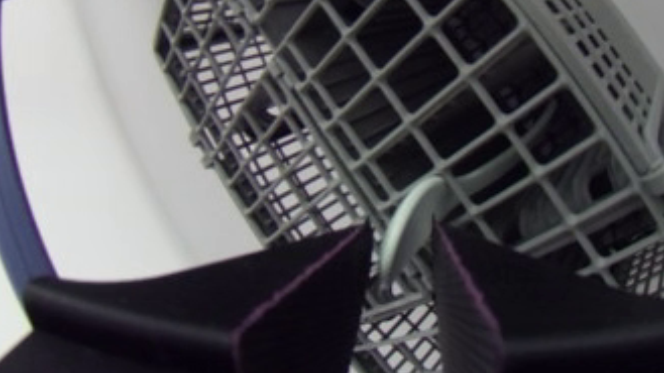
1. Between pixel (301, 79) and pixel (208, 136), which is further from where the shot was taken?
pixel (208, 136)
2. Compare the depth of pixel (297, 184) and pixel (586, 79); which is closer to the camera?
pixel (586, 79)
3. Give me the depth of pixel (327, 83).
13.1 centimetres
